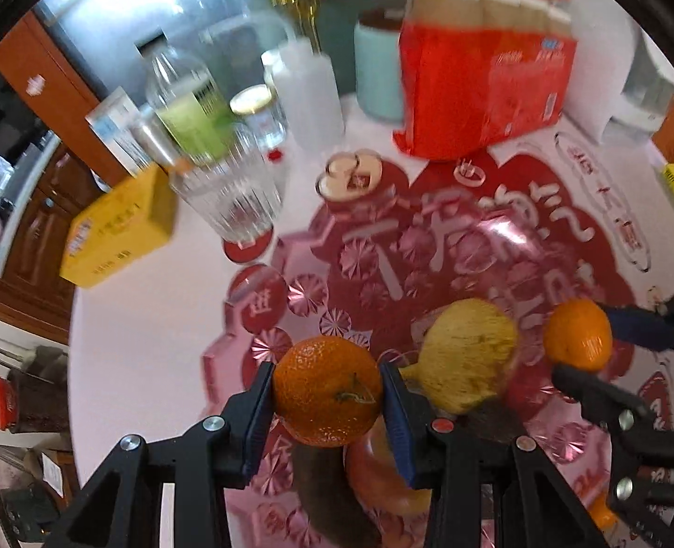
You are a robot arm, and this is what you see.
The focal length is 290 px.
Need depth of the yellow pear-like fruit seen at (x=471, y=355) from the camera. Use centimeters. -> Approx. 13.8 centimeters
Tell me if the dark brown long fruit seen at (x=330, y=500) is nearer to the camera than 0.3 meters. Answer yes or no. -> Yes
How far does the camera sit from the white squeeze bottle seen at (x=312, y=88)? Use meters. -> Approx. 0.246 meters
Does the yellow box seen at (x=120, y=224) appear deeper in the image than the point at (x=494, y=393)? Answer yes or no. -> Yes
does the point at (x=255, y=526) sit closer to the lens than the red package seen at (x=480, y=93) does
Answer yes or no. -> Yes
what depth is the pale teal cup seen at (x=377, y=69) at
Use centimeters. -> Approx. 25.3 centimeters
